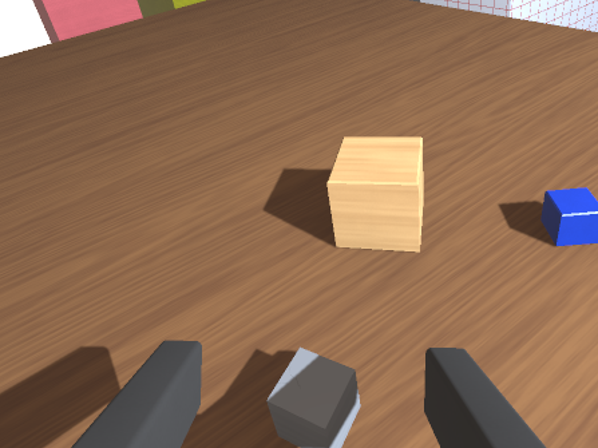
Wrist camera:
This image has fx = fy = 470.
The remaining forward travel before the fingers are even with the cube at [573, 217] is 10.0 cm.
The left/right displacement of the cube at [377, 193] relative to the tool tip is 3.5 cm right.
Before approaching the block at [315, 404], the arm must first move 0.1 cm right and 2.3 cm down.
